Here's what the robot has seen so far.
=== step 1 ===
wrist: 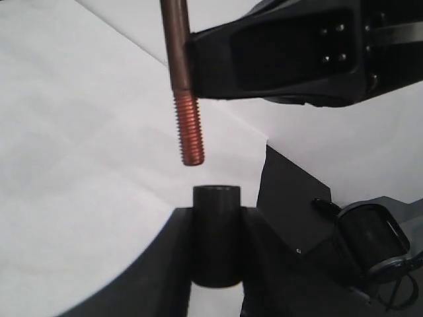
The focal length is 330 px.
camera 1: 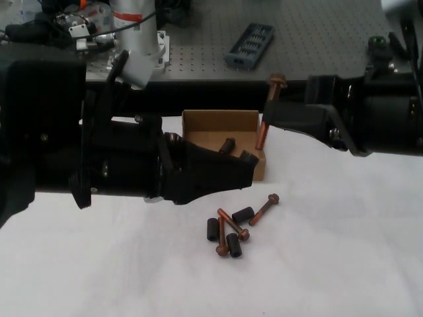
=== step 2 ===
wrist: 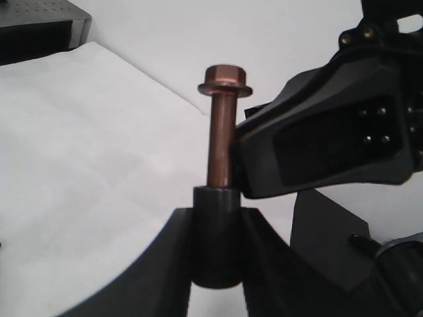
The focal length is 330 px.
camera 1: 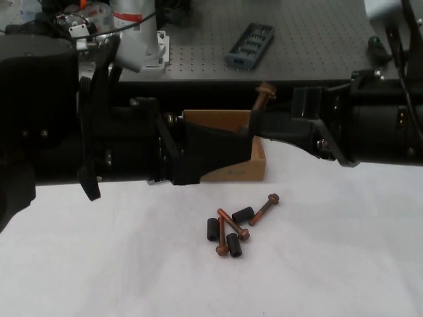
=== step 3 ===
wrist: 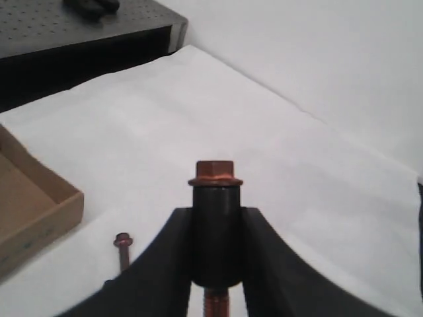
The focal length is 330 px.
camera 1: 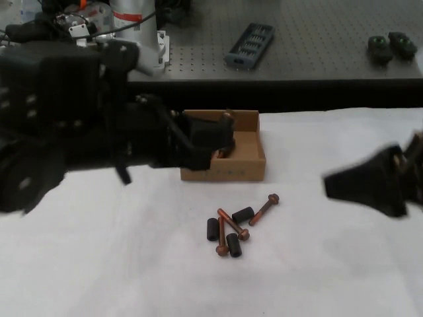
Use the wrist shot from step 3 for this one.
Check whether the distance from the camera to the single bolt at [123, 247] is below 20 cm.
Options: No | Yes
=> No
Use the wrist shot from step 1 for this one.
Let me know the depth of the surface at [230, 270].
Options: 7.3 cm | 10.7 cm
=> 10.7 cm
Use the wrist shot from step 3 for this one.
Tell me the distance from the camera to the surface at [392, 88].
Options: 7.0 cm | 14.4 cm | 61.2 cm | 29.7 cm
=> 61.2 cm
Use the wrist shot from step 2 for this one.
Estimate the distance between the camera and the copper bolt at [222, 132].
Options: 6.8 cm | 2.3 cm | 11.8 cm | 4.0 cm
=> 11.8 cm
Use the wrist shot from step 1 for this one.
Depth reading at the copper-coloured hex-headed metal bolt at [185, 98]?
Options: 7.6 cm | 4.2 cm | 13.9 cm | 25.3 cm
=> 13.9 cm
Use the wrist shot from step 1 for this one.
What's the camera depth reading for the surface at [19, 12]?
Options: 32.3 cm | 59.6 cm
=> 59.6 cm
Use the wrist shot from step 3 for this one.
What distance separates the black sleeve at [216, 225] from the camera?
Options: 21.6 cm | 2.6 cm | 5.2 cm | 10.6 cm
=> 10.6 cm
